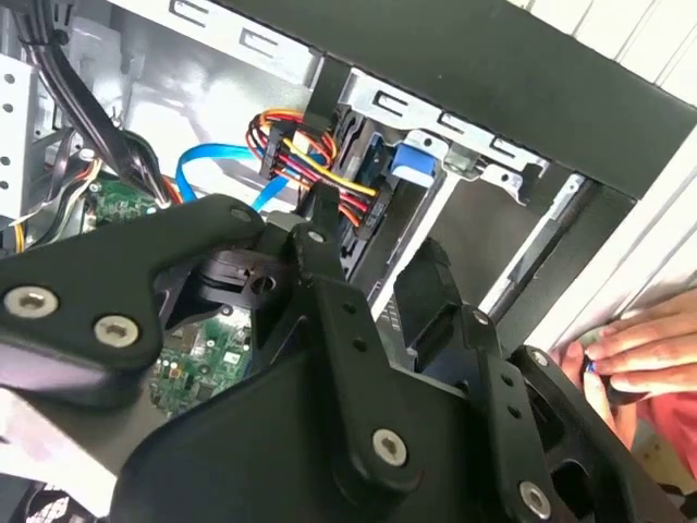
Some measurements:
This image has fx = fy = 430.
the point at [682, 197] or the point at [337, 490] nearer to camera the point at [337, 490]
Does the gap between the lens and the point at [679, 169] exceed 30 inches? no
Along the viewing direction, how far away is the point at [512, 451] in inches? ~2.8 inches
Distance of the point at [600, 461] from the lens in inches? ~3.4 inches
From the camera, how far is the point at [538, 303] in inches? ~7.4 inches
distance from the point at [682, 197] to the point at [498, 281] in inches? ~11.3 inches
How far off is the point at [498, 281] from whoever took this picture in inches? ~7.5 inches
